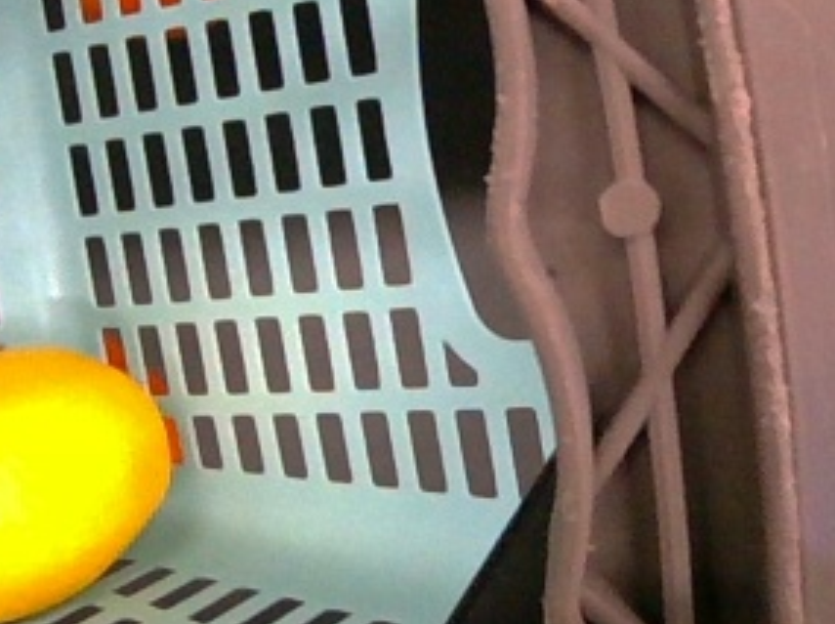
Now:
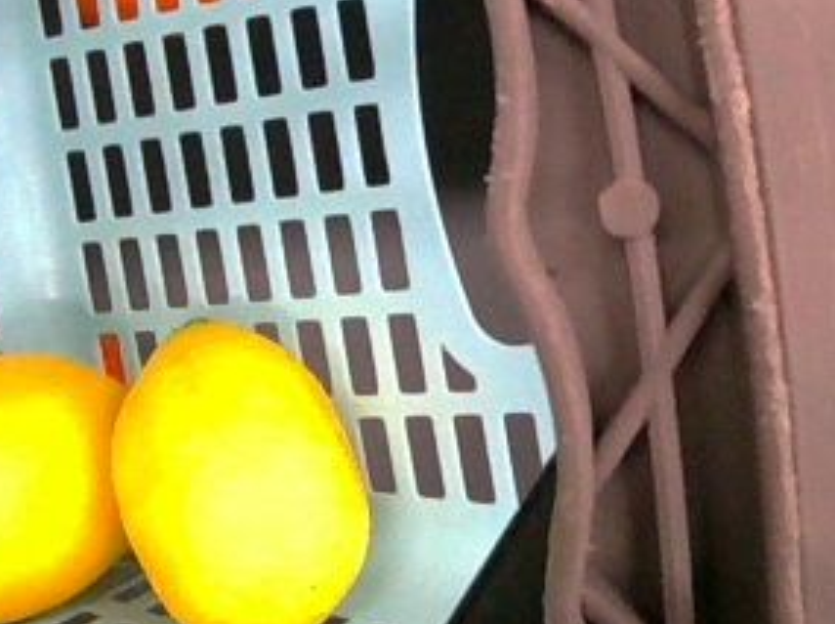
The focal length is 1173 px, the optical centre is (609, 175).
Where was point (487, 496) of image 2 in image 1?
[489, 490]
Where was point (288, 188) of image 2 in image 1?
[290, 183]
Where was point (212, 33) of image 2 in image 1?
[214, 28]
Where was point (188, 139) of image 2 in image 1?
[191, 133]
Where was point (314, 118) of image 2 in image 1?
[316, 113]
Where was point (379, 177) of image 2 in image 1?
[381, 171]
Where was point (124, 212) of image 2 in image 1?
[126, 206]
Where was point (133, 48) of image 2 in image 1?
[135, 42]
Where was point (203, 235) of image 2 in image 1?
[205, 230]
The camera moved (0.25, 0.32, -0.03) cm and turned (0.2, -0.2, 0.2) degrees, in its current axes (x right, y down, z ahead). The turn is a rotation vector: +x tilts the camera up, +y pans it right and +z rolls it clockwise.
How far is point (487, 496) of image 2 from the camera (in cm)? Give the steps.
Same point in image 1: (489, 490)
Lens distortion: small
Corrected for the turn = (489, 490) rotated by (-0.2, 0.2, -0.2) degrees = (494, 495)
Disparity in x = 494 − 487 = 7 px, too small to triangulate
Depth by eye ≈ 28.7 cm
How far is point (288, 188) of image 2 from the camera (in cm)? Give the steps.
Same point in image 1: (290, 183)
Lens distortion: small
Corrected for the turn = (290, 183) rotated by (-0.2, 0.2, -0.2) degrees = (294, 188)
Disparity in x = 294 − 288 = 6 px, too small to triangulate
Depth by eye ≈ 30.9 cm
